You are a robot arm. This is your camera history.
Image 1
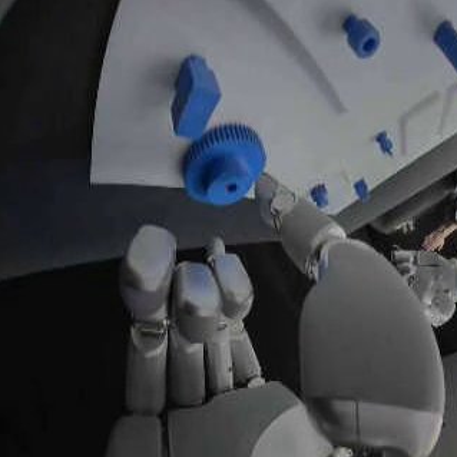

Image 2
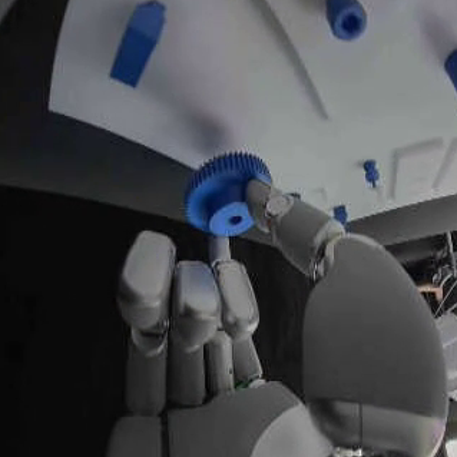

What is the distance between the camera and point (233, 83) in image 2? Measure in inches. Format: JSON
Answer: {"result_in": 4.0}
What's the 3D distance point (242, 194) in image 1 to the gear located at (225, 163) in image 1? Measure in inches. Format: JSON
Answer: {"result_in": 1.2}
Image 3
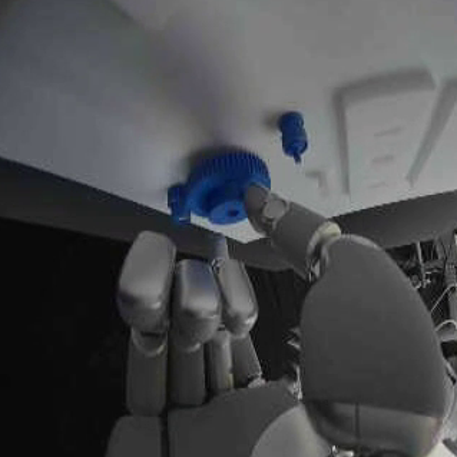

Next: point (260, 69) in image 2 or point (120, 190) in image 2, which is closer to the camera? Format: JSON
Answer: {"result": "point (260, 69) in image 2"}
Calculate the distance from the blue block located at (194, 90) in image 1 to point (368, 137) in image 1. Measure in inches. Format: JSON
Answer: {"result_in": 7.1}
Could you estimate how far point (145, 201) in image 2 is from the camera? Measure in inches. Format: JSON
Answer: {"result_in": 8.8}
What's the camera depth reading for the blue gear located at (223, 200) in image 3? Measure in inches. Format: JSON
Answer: {"result_in": 4.8}
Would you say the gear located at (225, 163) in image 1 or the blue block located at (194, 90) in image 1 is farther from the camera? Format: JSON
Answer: {"result": "gear"}
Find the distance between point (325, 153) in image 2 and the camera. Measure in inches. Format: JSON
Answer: {"result_in": 6.0}
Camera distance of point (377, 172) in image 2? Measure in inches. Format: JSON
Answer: {"result_in": 5.8}
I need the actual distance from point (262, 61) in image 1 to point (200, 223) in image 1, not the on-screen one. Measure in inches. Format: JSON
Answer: {"result_in": 6.2}
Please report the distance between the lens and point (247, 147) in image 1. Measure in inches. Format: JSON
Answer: {"result_in": 4.7}
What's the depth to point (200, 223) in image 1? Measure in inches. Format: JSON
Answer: {"result_in": 8.8}
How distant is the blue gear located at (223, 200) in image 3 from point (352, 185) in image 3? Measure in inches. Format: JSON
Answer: {"result_in": 4.5}
